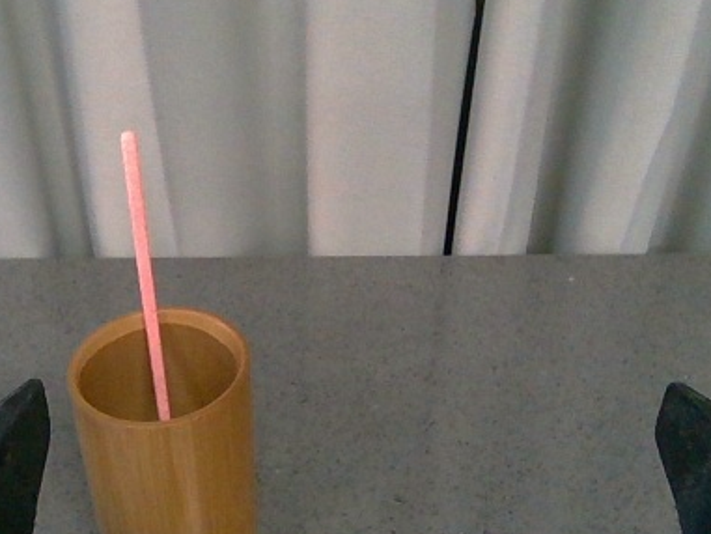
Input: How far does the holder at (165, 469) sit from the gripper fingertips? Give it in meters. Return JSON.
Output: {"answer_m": 0.230}
